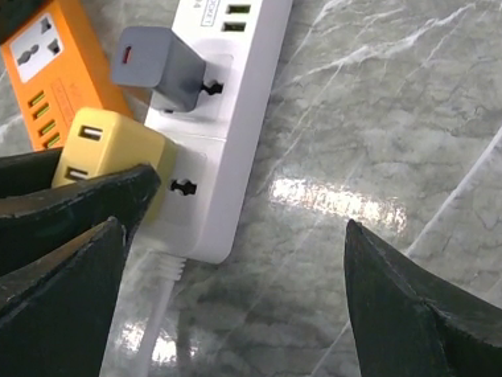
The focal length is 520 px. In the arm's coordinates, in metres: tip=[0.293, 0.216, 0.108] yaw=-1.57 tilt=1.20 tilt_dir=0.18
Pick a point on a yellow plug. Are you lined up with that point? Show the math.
Yellow plug: at (108, 142)
Where the gripper would land, going straight down: (333, 267)
Offset right in the picture: about -0.066 m
Offset up in the picture: about 0.045 m
Picture right, in the arm's axes = (cos(yaw), sin(yaw)) = (cos(-1.57), sin(-1.57)) = (0.001, -1.000)
Picture up, in the arm's axes = (-sin(yaw), cos(yaw)) = (1.000, 0.001)
Move = offset right * picture right + offset up * picture up = -0.066 * (0.001, -1.000) + 0.045 * (1.000, 0.001) = (0.045, 0.066) m
Target = tip + move = (0.293, 0.216) + (0.045, 0.066) = (0.338, 0.282) m
Distance to move = sqrt(0.045^2 + 0.066^2) = 0.080 m
Lined up (within 0.02 m)? 0.080 >= 0.02, so no
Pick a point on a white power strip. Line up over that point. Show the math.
White power strip: at (234, 8)
Where the gripper would land, going straight down: (333, 267)
Offset right in the picture: about -0.035 m
Offset up in the picture: about 0.125 m
Picture right, in the arm's axes = (cos(yaw), sin(yaw)) = (cos(-1.57), sin(-1.57)) = (0.001, -1.000)
Picture up, in the arm's axes = (-sin(yaw), cos(yaw)) = (1.000, 0.001)
Move = offset right * picture right + offset up * picture up = -0.035 * (0.001, -1.000) + 0.125 * (1.000, 0.001) = (0.125, 0.035) m
Target = tip + move = (0.293, 0.216) + (0.125, 0.035) = (0.418, 0.251) m
Distance to move = sqrt(0.125^2 + 0.035^2) = 0.130 m
Lined up to begin with (within 0.02 m)? 0.130 >= 0.02, so no
